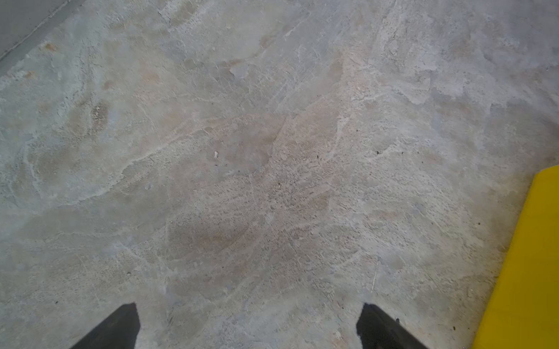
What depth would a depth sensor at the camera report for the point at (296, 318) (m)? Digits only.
0.170
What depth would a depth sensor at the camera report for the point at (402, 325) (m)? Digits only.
0.188
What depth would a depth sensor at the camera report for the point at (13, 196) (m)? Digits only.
0.139
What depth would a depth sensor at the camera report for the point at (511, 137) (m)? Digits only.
0.261
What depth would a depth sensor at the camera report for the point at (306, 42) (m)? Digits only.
0.226
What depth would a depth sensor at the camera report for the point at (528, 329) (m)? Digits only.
0.175
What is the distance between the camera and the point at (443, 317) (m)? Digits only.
0.197
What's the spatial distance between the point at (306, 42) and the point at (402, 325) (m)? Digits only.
0.234
